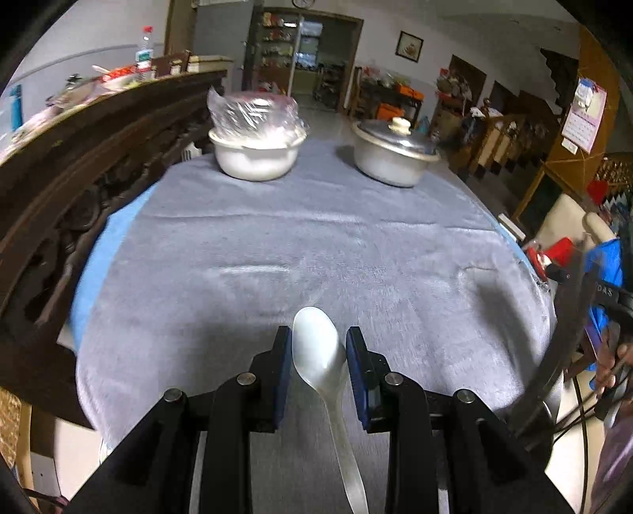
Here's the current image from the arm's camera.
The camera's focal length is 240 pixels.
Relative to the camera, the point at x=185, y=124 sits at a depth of 512 millimetres.
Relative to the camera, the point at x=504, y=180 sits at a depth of 2220 millimetres.
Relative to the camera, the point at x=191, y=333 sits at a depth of 193 millimetres.
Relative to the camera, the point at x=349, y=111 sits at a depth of 3681 millimetres.
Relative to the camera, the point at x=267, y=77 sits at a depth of 3129 millimetres.
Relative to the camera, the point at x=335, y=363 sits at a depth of 108 millimetres.
